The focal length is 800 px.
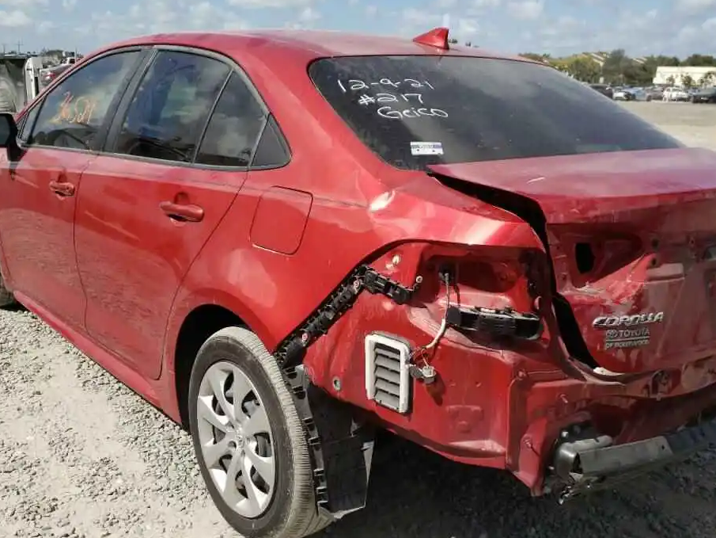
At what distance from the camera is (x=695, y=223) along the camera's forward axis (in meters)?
2.29

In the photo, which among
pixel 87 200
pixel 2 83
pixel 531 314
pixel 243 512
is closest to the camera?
pixel 531 314

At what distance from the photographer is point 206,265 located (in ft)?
9.54

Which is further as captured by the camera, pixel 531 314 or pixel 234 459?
pixel 234 459

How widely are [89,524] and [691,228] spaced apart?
7.82 feet

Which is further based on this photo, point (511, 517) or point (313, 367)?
point (511, 517)

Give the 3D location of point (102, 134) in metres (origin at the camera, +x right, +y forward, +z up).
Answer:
(-1.18, 3.76, 0.62)

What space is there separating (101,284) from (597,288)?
2.36m

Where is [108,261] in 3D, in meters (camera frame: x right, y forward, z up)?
(-1.09, 3.55, 0.03)

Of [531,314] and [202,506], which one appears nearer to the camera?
[531,314]

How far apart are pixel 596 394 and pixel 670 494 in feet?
4.07

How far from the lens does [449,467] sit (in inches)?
134

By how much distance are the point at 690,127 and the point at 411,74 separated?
26.4 meters

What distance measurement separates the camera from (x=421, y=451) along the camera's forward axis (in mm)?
3463

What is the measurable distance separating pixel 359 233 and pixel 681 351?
1.02 meters

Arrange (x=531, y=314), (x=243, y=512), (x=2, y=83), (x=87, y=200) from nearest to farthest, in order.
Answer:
1. (x=531, y=314)
2. (x=243, y=512)
3. (x=87, y=200)
4. (x=2, y=83)

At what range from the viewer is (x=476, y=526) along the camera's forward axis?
3.00 m

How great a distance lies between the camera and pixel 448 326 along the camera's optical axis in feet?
7.16

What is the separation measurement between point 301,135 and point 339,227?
430 mm

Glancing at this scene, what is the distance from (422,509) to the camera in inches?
123

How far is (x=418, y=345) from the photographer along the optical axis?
223 cm

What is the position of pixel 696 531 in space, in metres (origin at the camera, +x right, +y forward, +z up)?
(1.29, 2.94, -1.00)

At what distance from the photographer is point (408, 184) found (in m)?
2.39
